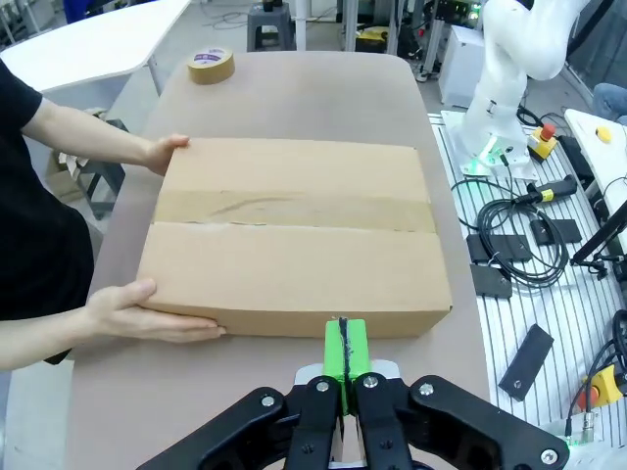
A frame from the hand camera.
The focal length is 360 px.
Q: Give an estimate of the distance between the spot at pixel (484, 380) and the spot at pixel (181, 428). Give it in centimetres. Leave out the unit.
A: 41.1
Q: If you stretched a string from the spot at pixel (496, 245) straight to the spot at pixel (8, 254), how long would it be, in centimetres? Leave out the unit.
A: 89.0
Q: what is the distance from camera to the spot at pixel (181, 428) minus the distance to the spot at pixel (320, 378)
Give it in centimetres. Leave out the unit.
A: 28.4
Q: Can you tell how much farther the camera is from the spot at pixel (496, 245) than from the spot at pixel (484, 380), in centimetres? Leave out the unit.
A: 26.1
